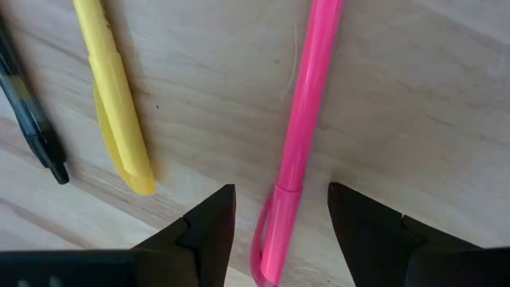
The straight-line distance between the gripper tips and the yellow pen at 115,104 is 8 centimetres.
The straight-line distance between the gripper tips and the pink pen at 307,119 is 3 centimetres.
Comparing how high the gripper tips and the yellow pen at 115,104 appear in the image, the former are lower.
